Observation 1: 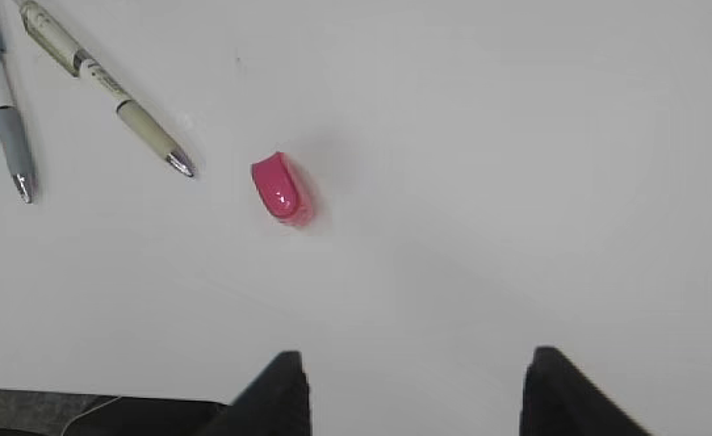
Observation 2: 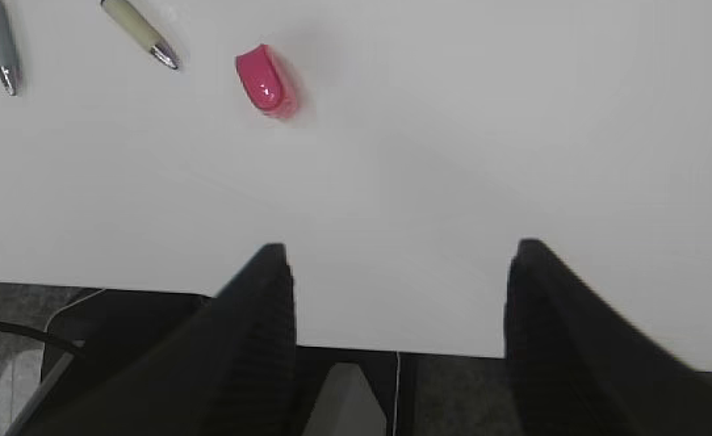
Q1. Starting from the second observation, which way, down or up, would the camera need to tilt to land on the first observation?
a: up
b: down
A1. a

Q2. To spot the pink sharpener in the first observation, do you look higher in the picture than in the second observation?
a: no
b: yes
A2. a

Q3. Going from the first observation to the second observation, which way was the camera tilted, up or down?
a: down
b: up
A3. a

